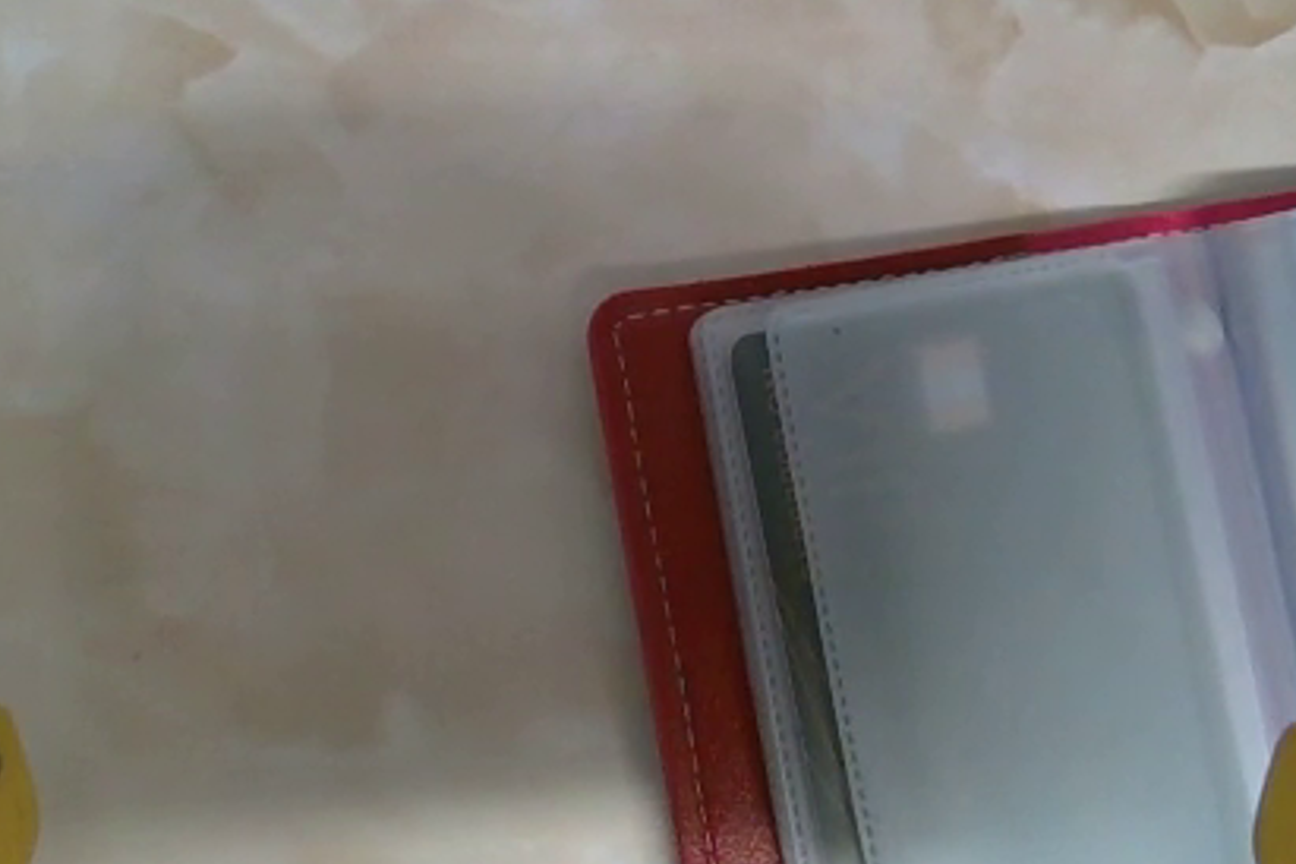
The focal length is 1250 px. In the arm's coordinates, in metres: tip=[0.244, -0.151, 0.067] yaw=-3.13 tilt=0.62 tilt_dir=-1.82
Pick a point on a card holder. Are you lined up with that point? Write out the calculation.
Card holder: at (1130, 629)
Where the gripper would land if lowered straight down: (559, 672)
Error right in the image ≈ 0.070 m
Error up in the image ≈ 0.005 m
Image right, in the arm's axes = (cos(yaw), sin(yaw)) = (cos(-3.13), sin(-3.13)) = (-1.000, -0.012)
Image up, in the arm's axes = (-sin(yaw), cos(yaw)) = (0.012, -1.000)
Move = error right × image right + error up × image up = 0.070 × (-1.000, -0.012) + 0.005 × (0.012, -1.000) = (-0.070, -0.006) m
Goal = tip + move = (0.244, -0.151) + (-0.070, -0.006) = (0.174, -0.157) m
Length of the move = √((-0.070)² + (-0.006)²) = 0.070 m
Lined up (within 0.02 m)? 0.070 ≥ 0.02, so no
